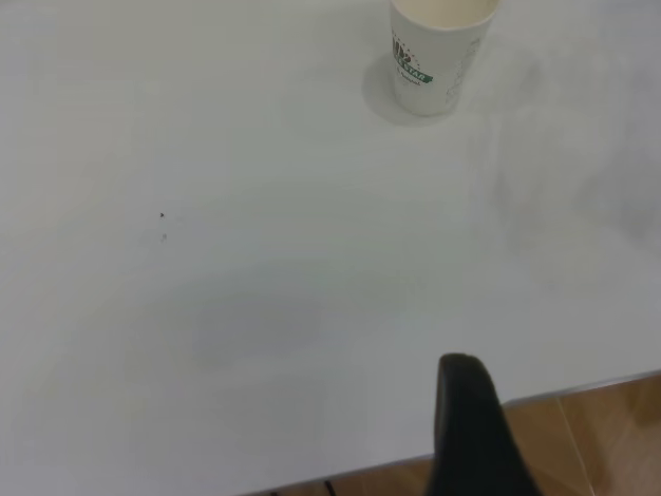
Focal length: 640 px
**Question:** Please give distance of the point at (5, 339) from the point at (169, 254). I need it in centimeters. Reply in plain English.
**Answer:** Measured in 3D, the distance from the point at (5, 339) to the point at (169, 254) is 13.7 cm.

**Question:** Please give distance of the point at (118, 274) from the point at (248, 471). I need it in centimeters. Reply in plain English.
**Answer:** Measured in 3D, the distance from the point at (118, 274) to the point at (248, 471) is 18.9 cm.

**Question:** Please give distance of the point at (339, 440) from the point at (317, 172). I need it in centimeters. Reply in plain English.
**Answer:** Measured in 3D, the distance from the point at (339, 440) to the point at (317, 172) is 22.7 cm.

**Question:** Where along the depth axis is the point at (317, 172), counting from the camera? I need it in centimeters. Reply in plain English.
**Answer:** Measured from the camera, the point at (317, 172) is 56.1 cm away.

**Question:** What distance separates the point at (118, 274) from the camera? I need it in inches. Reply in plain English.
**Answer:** The camera is separated from the point at (118, 274) by 20.6 in.

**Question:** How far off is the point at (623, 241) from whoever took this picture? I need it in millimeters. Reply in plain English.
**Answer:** The point at (623, 241) sits 524 mm from the camera.

